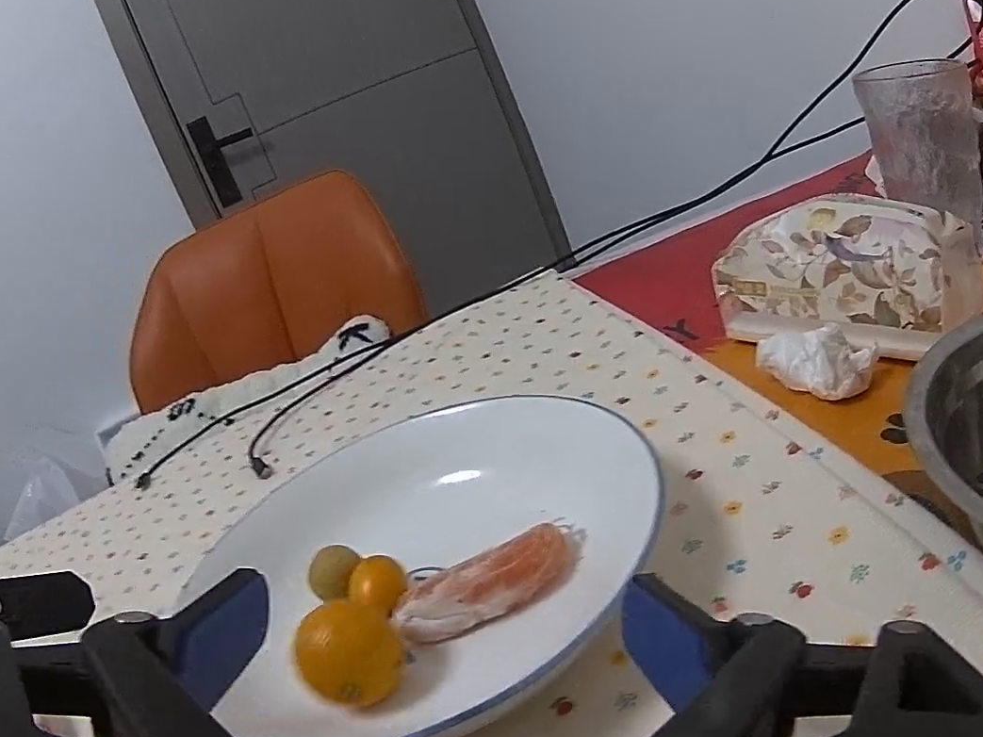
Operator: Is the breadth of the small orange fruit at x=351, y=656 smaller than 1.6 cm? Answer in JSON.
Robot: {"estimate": false}
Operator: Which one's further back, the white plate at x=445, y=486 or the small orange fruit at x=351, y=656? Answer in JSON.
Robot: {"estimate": "white plate"}
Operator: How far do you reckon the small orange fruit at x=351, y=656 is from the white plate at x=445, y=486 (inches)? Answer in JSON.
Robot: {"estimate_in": 5}
